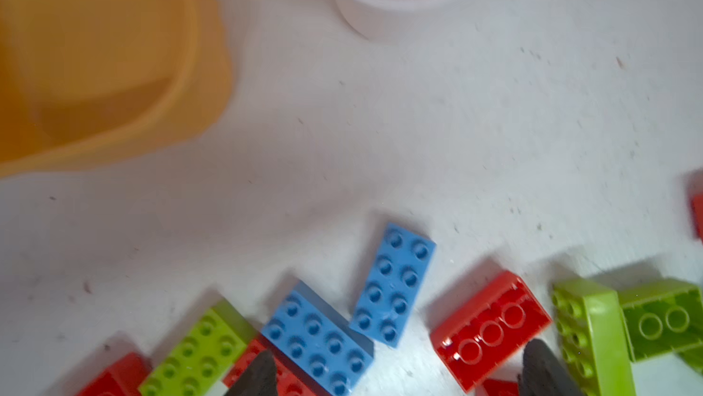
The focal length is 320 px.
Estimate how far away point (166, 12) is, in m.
0.212
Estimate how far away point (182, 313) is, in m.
0.212
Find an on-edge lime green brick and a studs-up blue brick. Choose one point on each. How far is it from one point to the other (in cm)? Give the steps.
On-edge lime green brick: pixel (588, 310), depth ≈ 17.7 cm
Studs-up blue brick: pixel (307, 330), depth ≈ 18.7 cm
Gap in the image plane ≈ 15.9 cm
Depth gap = 18.7 - 17.7 = 1.0 cm
Total distance = sqrt(gap in the image plane^2 + depth gap^2) = sqrt(15.9^2 + 1.0^2) = 15.9 cm
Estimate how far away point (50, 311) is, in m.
0.213
